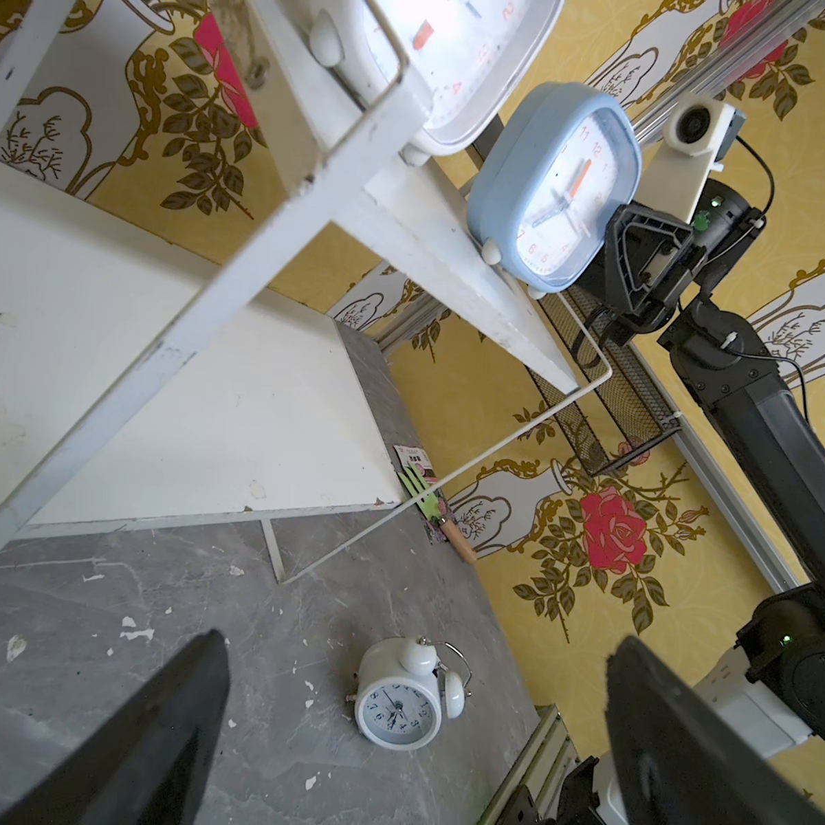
[request] How wide should I open the fingers to get around the round white-faced clock seen at <411, 691>, in millimetres? Tell me briefly.
[reply] The round white-faced clock seen at <411, 691>: about 97 mm.
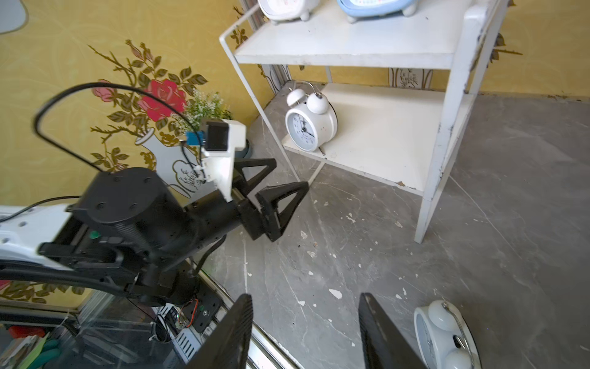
[request] How wide should I open the fingers to get around the clock seen at <310, 118>, in millimetres? Tell me briefly.
[reply] The clock seen at <310, 118>: about 81 mm.
